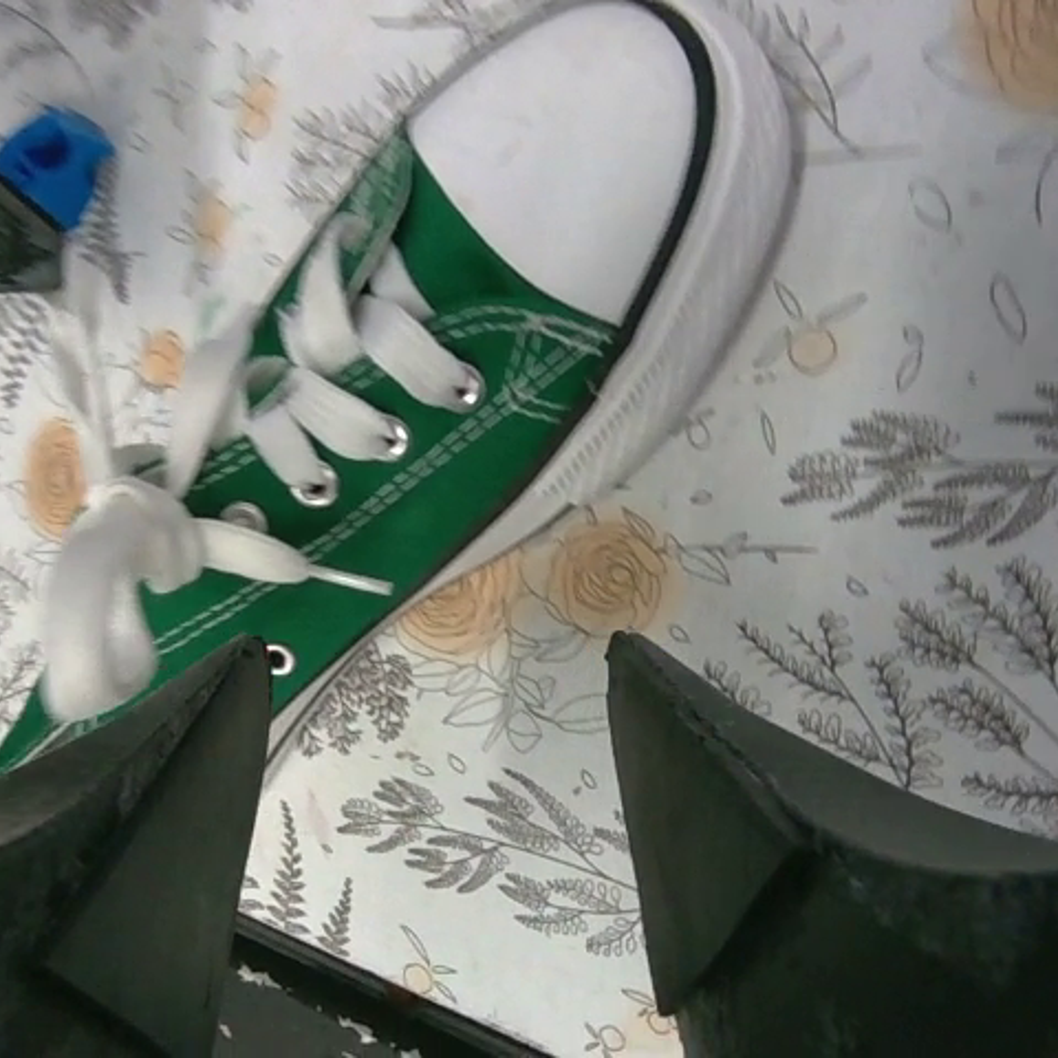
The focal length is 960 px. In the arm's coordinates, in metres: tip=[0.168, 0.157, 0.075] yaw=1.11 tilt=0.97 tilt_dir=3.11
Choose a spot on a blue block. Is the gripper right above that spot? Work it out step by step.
Blue block: pixel (51, 155)
Spot straight below the gripper: (616, 612)
Gap right in the picture ~ -0.177 m
Gap up in the picture ~ 0.133 m
Picture right, in the arm's axes = (cos(yaw), sin(yaw)) = (cos(1.11), sin(1.11)) = (0.445, 0.896)
Picture up, in the arm's axes = (-sin(yaw), cos(yaw)) = (-0.896, 0.445)
Move = gap right * picture right + gap up * picture up = -0.177 * (0.445, 0.896) + 0.133 * (-0.896, 0.445) = (-0.198, -0.099) m
Goal = tip + move = (0.168, 0.157) + (-0.198, -0.099) = (-0.030, 0.058) m
Distance to move = sqrt((-0.198)**2 + (-0.099)**2) = 0.221 m
Lined up (within 0.02 m)? 0.221 >= 0.02, so no
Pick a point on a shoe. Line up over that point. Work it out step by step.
Shoe: pixel (461, 375)
Spot straight below the gripper: (616, 612)
Gap right in the picture ~ -0.010 m
Gap up in the picture ~ 0.047 m
Picture right, in the arm's axes = (cos(yaw), sin(yaw)) = (cos(1.11), sin(1.11)) = (0.445, 0.896)
Picture up, in the arm's axes = (-sin(yaw), cos(yaw)) = (-0.896, 0.445)
Move = gap right * picture right + gap up * picture up = -0.010 * (0.445, 0.896) + 0.047 * (-0.896, 0.445) = (-0.047, 0.012) m
Goal = tip + move = (0.168, 0.157) + (-0.047, 0.012) = (0.121, 0.169) m
Distance to move = sqrt((-0.047)**2 + 0.012**2) = 0.049 m
Lined up to begin with (within 0.02 m)? 0.049 >= 0.02, so no
